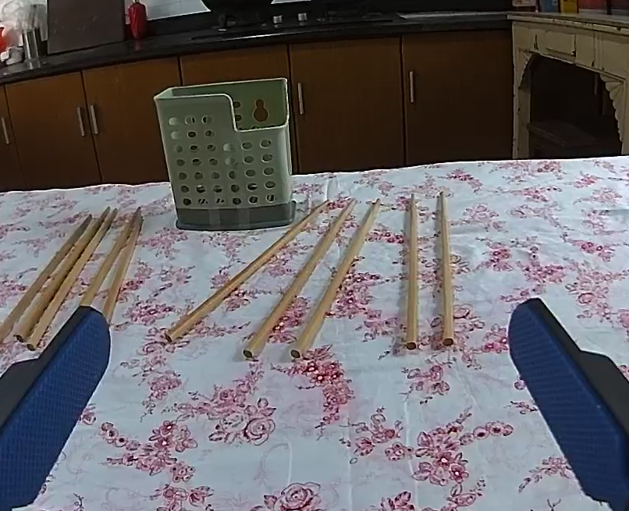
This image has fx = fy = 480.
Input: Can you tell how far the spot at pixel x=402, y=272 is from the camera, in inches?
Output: ~15.8 inches
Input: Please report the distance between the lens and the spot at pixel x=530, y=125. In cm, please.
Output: ~137.5 centimetres
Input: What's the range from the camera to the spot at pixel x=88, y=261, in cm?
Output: ~44.6 centimetres
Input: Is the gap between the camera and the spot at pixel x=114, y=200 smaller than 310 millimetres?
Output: No
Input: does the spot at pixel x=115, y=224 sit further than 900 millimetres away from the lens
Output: No
